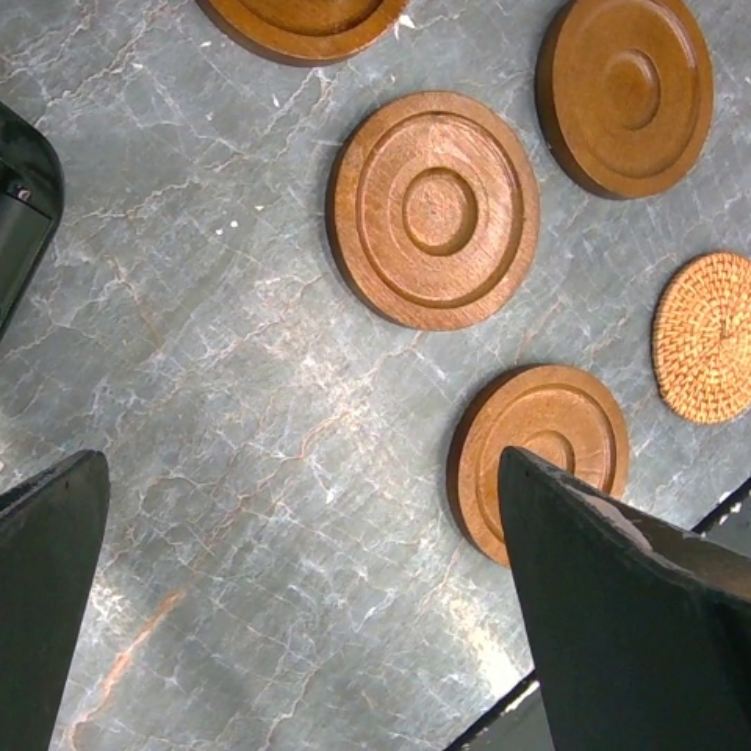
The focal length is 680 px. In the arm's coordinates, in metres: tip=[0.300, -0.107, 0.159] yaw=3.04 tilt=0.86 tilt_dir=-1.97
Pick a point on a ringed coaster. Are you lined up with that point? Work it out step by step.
Ringed coaster: pixel (432, 191)
Spot straight below the gripper: (189, 396)
Offset right in the picture ≈ 0.114 m
Offset up in the picture ≈ 0.092 m
Picture right, in the arm's axes = (cos(yaw), sin(yaw)) = (cos(3.04), sin(3.04)) = (-0.995, 0.101)
Picture up, in the arm's axes = (-sin(yaw), cos(yaw)) = (-0.101, -0.995)
Move = offset right · picture right + offset up · picture up = 0.114 · (-0.995, 0.101) + 0.092 · (-0.101, -0.995) = (-0.123, -0.080) m
Target = tip + move = (0.300, -0.107) + (-0.123, -0.080) = (0.177, -0.187) m
Length of the move = √((-0.123)² + (-0.080)²) = 0.147 m
Lined up (within 0.02 m)? 0.147 ≥ 0.02, so no
